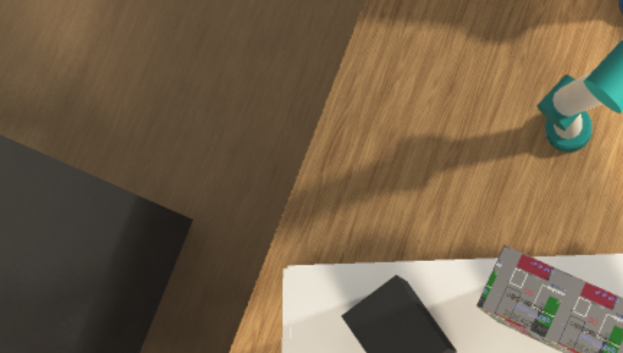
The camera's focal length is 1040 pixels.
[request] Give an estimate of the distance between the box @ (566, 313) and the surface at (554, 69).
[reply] 0.92 metres
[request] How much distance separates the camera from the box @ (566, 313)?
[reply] 0.93 metres
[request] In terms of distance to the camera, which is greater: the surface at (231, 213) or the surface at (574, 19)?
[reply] the surface at (231, 213)
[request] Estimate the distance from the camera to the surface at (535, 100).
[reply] 1.77 metres
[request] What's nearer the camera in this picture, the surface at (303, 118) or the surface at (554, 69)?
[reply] the surface at (554, 69)
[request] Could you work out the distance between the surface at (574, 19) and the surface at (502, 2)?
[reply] 0.13 metres
